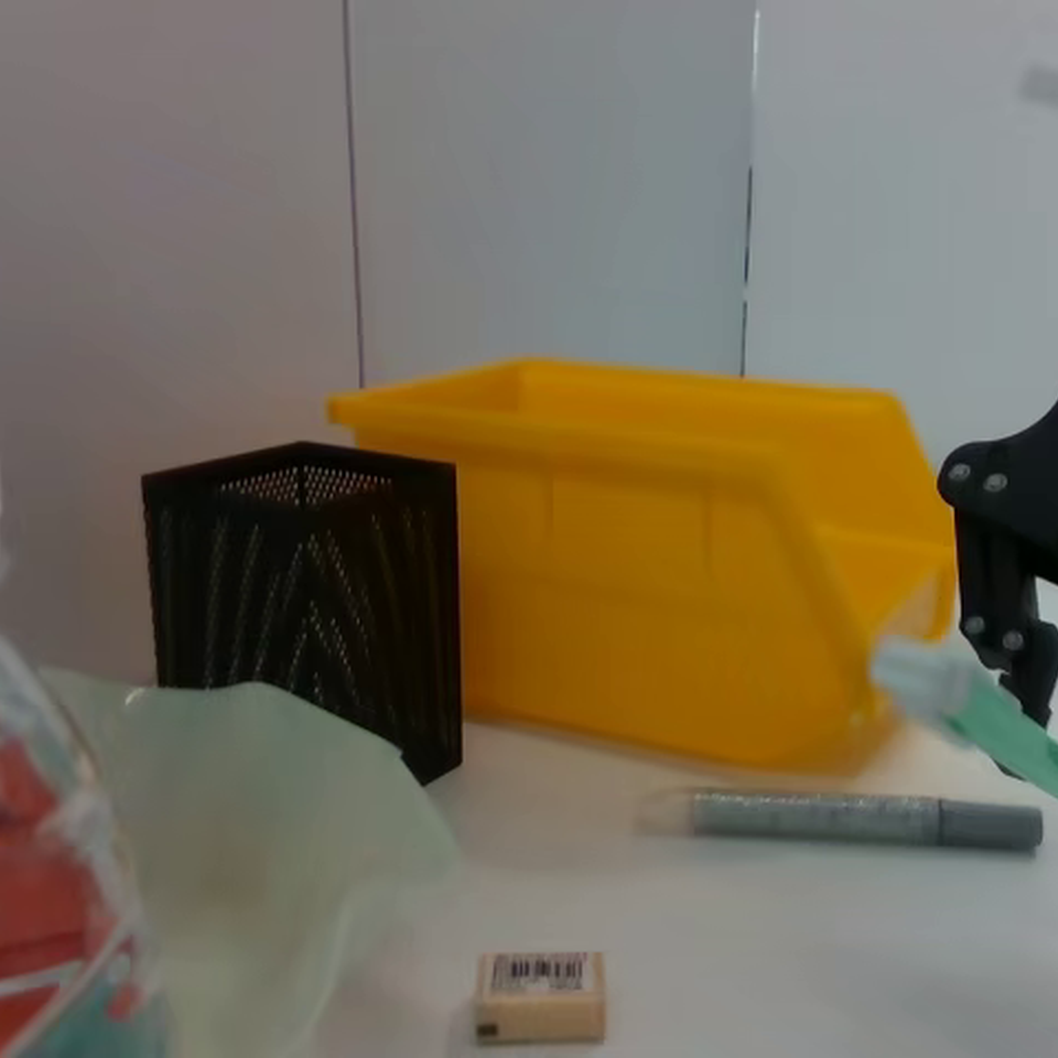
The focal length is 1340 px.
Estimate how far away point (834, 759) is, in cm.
49.4
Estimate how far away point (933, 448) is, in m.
0.928
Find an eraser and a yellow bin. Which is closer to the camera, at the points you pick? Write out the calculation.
Eraser: pixel (545, 997), depth ~ 33.1 cm
Yellow bin: pixel (691, 549), depth ~ 46.3 cm
Compare the depths: 33.1 < 46.3
Closer: eraser
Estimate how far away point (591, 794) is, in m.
0.464
